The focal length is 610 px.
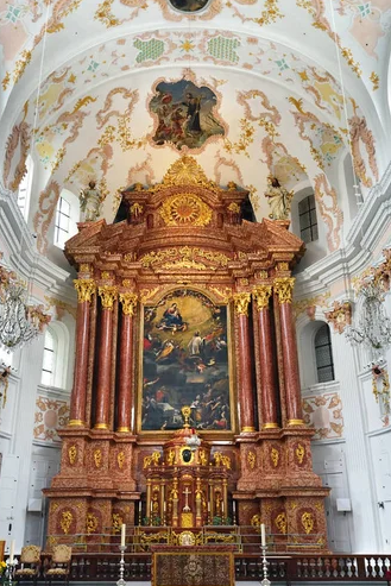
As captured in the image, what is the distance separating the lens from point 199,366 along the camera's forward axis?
1818 centimetres

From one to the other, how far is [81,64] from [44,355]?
856cm

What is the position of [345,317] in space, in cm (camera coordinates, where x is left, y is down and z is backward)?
(-423, 70, -1729)

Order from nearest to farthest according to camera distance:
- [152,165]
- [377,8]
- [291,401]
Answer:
1. [377,8]
2. [291,401]
3. [152,165]

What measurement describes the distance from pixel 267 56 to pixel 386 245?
6402 millimetres

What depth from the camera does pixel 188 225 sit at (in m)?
19.8

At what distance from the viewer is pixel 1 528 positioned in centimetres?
1467

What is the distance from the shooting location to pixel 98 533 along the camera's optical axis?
15426mm

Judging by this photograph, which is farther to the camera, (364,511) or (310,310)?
(310,310)

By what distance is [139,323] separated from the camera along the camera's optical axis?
1879cm

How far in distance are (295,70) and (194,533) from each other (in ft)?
40.8

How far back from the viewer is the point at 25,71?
1509 centimetres

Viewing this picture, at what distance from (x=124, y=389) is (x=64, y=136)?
779 cm

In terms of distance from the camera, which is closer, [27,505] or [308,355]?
[27,505]

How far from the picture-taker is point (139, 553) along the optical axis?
45.3 feet

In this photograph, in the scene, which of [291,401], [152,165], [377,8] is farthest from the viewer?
[152,165]

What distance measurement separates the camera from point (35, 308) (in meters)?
17.3

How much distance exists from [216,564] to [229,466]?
6.77m

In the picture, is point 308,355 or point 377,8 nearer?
point 377,8

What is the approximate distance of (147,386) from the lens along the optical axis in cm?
1792

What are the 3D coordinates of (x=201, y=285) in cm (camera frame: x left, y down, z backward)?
(-19, -23, -1937)

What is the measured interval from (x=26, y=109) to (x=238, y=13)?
19.7 ft

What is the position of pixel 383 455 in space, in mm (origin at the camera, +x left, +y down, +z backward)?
(-4632, 4019, -15128)
